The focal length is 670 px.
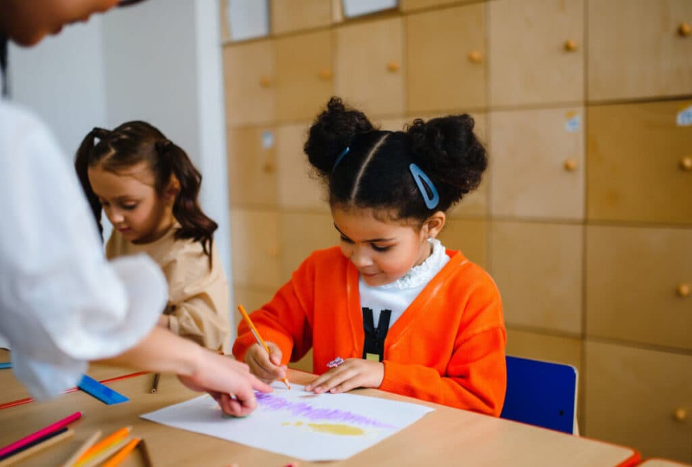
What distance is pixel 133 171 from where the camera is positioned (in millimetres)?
1724

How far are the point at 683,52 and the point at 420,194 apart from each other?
1178 millimetres

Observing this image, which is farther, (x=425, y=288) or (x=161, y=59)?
(x=161, y=59)

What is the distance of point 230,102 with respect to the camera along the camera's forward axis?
3.26 meters

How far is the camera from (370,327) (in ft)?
4.33

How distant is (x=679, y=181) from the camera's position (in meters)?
2.00

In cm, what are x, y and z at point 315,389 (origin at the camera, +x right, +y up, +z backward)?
(-5, -25, -106)

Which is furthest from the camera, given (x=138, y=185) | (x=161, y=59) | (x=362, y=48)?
(x=161, y=59)

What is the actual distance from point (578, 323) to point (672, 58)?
89 cm

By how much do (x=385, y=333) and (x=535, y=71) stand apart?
4.38 feet

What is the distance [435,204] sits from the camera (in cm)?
129

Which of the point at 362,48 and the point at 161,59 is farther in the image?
the point at 161,59

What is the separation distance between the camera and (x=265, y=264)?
3182 mm

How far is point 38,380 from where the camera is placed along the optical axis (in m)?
0.75

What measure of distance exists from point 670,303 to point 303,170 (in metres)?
1.59

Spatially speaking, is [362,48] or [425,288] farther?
[362,48]

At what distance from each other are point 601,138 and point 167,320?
57.8 inches

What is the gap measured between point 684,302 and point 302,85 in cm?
176

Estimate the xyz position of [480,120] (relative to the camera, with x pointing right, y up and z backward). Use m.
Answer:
(0.49, 0.41, -2.40)

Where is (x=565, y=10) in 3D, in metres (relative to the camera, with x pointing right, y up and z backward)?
(0.72, 0.73, -2.17)

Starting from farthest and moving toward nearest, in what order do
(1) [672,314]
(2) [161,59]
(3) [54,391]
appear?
(2) [161,59]
(1) [672,314]
(3) [54,391]

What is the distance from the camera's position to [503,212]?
93.8 inches

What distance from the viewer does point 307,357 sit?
2.84 m
